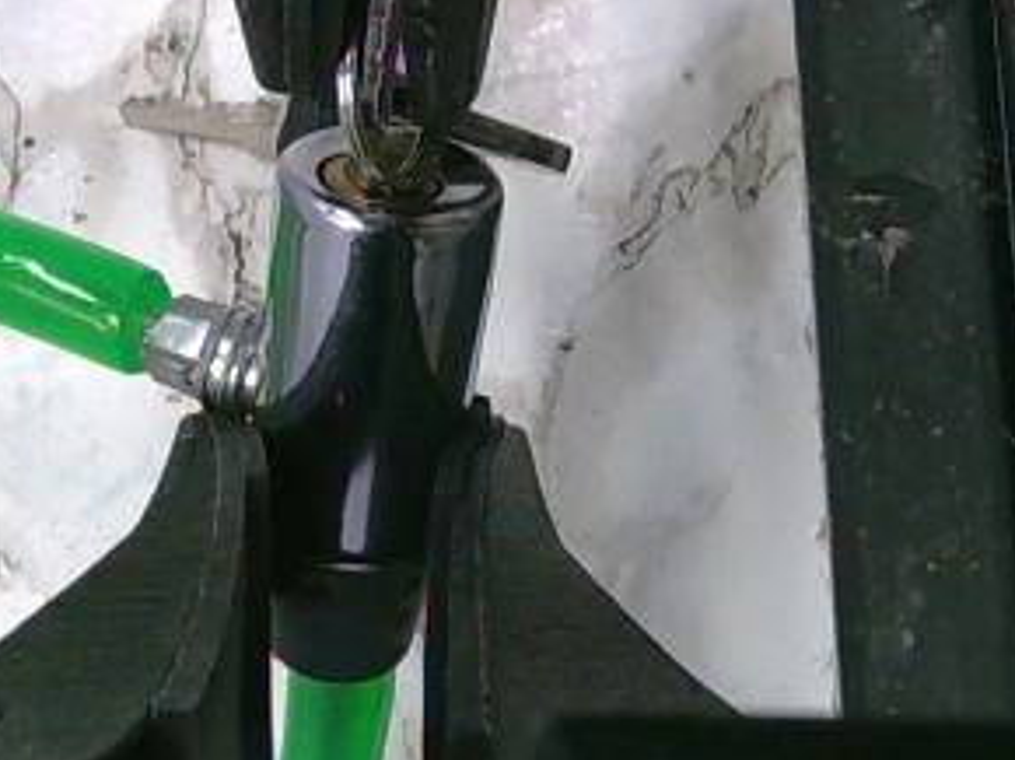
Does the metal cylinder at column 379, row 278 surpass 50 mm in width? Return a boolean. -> false
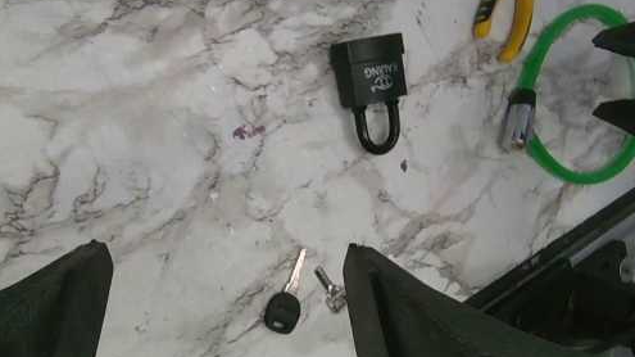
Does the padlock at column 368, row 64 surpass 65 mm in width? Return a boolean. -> false
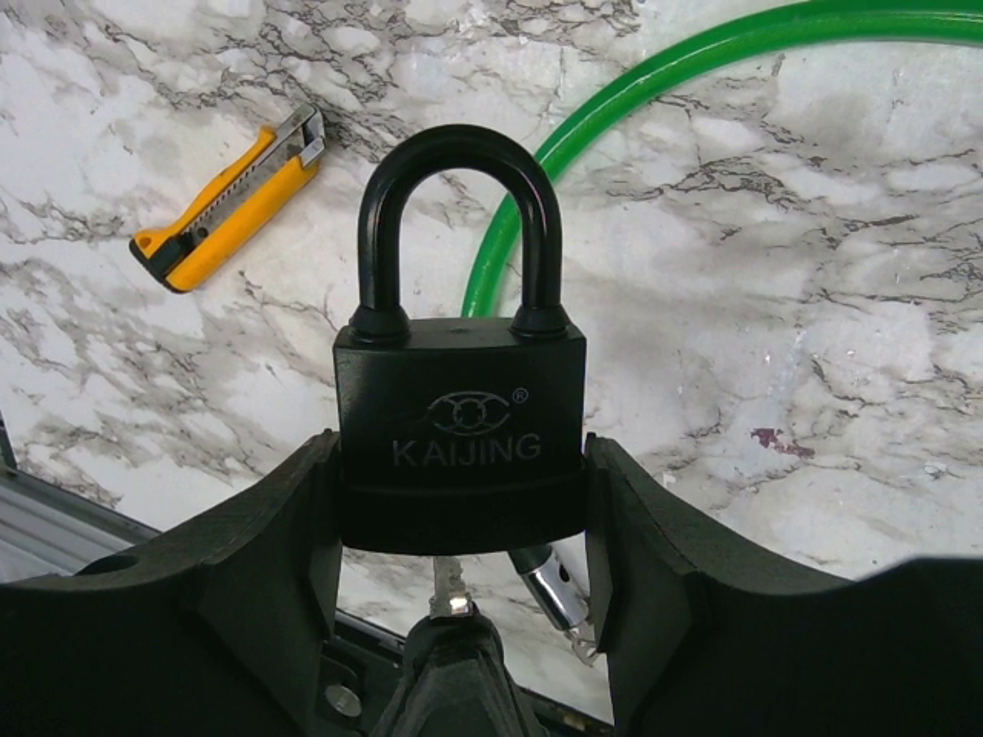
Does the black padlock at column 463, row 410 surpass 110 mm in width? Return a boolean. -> false
